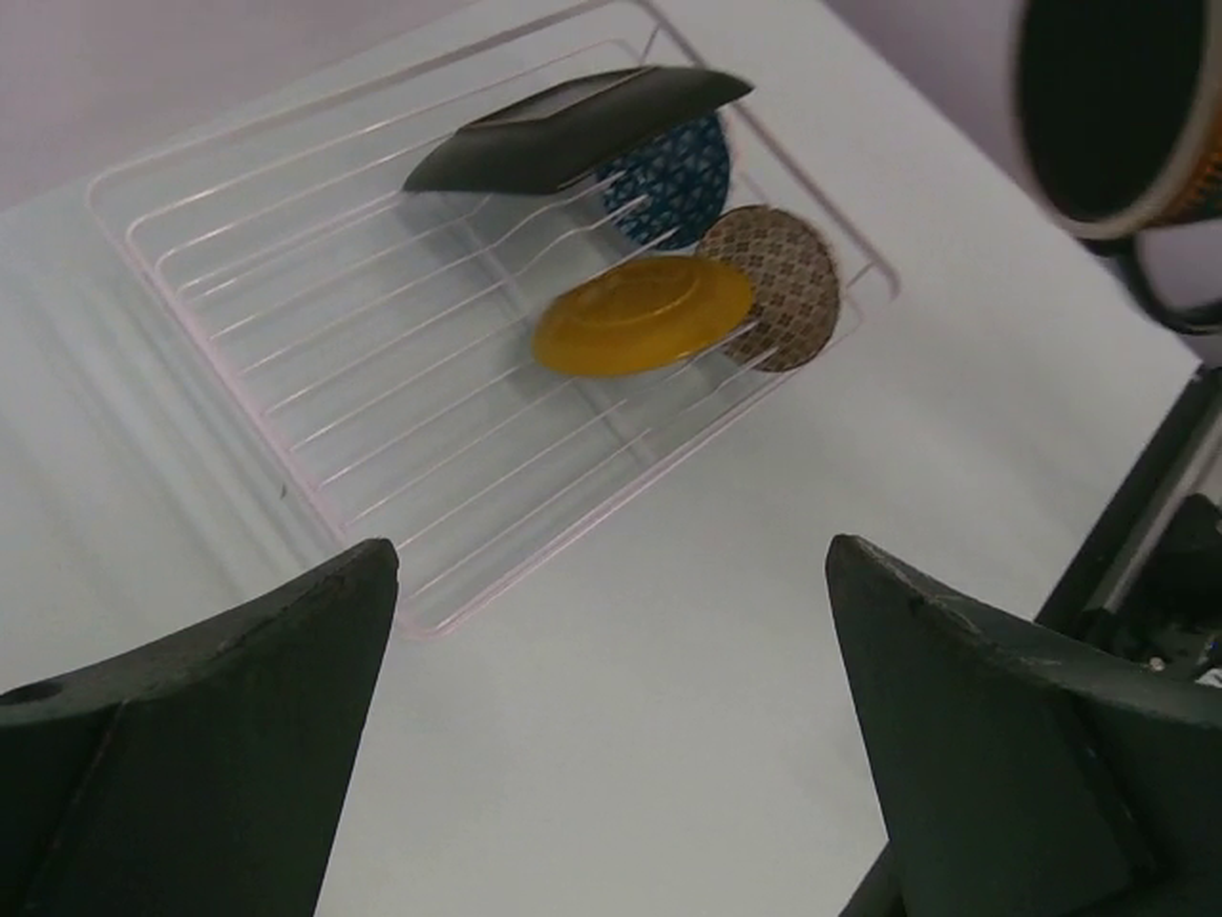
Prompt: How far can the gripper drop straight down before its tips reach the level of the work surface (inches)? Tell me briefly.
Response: The drop is 13.4 inches.

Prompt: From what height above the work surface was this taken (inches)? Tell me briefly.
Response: The camera is at 19.0 inches.

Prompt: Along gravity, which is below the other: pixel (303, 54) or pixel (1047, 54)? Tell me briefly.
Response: Pixel (303, 54) is lower.

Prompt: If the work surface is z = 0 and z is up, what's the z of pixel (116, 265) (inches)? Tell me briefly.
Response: It's 0.0 inches up.

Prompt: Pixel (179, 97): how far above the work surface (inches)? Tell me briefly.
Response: It's 1.1 inches up.

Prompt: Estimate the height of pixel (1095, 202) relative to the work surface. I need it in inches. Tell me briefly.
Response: It's 13.2 inches up.

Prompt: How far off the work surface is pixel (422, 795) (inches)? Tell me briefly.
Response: It's 0.0 inches up.

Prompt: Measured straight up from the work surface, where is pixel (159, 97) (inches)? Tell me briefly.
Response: It's 1.3 inches up.

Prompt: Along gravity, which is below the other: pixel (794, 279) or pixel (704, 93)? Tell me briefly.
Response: Pixel (794, 279) is lower.

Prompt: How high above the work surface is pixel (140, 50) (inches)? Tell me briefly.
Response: Its height is 2.8 inches.

